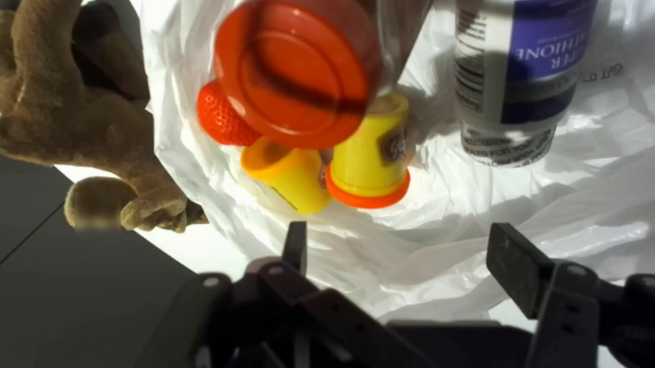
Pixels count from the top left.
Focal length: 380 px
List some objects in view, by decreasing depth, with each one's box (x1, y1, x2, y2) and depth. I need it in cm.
1. yellow play dough container: [241, 137, 332, 215], 22.1 cm
2. brown plush toy: [0, 0, 207, 232], 22.1 cm
3. red strawberry: [196, 80, 261, 146], 21.8 cm
4. yellow play dough container: [326, 93, 410, 209], 20.1 cm
5. white plastic bag: [138, 0, 655, 318], 18.4 cm
6. white purple supplement bottle: [454, 0, 598, 167], 13.2 cm
7. jar with red lid: [214, 0, 432, 149], 9.4 cm

